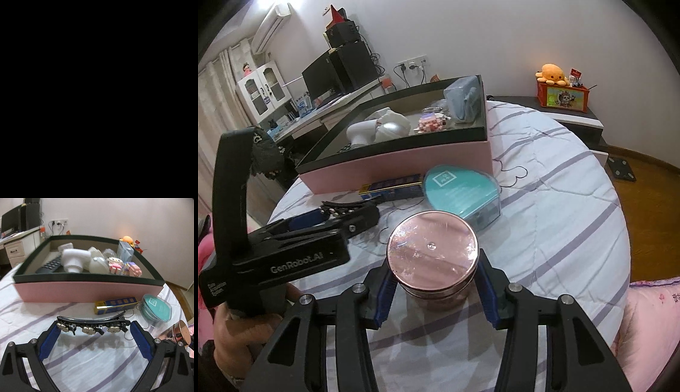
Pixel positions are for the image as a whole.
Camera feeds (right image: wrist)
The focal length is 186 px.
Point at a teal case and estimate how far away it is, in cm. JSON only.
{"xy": [462, 193], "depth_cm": 13.9}
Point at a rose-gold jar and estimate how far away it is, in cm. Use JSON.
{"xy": [433, 253], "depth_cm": 9.2}
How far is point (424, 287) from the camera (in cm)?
8.2
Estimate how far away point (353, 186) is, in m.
0.230
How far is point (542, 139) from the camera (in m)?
0.197
